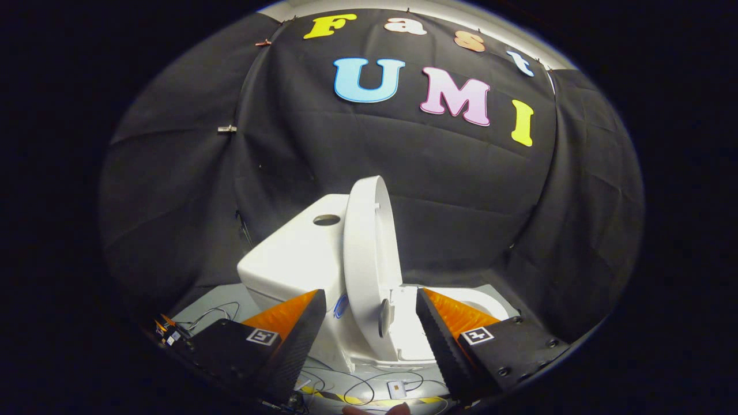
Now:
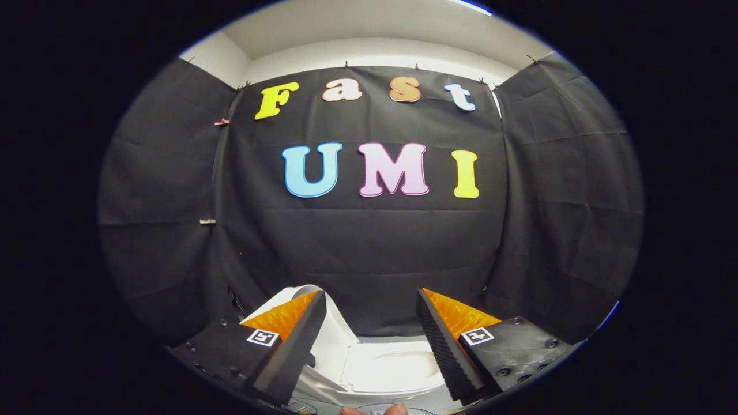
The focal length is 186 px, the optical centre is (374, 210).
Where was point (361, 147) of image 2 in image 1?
[426, 69]
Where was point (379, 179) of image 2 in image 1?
[442, 100]
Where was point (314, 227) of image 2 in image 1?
[361, 137]
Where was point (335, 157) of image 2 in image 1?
[397, 71]
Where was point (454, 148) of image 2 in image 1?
[514, 97]
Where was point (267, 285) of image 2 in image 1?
[285, 207]
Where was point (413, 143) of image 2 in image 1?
[478, 80]
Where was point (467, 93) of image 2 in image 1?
[526, 63]
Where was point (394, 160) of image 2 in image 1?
[459, 88]
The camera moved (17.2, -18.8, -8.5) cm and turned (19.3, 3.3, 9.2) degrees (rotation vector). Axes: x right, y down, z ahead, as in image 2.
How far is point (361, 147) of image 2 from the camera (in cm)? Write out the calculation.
In image 1: (426, 69)
Lens distortion: too large to triangulate
Depth ≈ 92.5 cm
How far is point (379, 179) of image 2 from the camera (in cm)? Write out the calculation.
In image 1: (442, 100)
Lens distortion: too large to triangulate
Depth ≈ 94.0 cm
